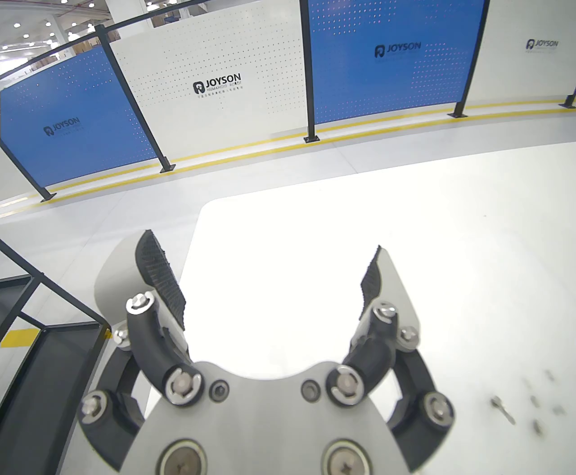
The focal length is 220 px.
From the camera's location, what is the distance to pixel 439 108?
2.033m

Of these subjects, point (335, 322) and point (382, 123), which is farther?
point (382, 123)

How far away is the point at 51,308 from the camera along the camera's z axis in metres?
1.271

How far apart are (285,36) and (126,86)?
1357 millimetres

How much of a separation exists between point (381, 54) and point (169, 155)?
211.1 cm

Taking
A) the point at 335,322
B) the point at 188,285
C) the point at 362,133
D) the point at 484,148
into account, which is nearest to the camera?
the point at 335,322

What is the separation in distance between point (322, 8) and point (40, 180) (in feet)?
10.288

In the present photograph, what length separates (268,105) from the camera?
1899 mm

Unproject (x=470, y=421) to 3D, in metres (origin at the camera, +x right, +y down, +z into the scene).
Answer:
(0.145, 0.132, 0.140)

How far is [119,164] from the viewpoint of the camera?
2.158 meters

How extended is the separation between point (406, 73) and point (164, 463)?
2.611m

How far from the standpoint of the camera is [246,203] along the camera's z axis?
38.4 cm

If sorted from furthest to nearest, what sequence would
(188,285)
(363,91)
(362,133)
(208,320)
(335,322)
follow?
(362,133) → (363,91) → (188,285) → (208,320) → (335,322)

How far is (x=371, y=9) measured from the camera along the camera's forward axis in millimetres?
1471

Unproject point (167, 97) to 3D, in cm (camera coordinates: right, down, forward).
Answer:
(-91.2, -123.5, 180.4)

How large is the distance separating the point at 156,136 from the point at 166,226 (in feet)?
3.435

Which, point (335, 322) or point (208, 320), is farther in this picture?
point (208, 320)

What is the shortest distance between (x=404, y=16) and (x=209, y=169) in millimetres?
2029

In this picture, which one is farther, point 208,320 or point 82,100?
point 82,100

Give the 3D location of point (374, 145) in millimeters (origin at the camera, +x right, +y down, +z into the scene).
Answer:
(895, -831, 1861)

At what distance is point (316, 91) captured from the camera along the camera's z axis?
1843 millimetres

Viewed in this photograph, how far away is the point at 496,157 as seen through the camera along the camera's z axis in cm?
37.4

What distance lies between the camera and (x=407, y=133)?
76.42 inches
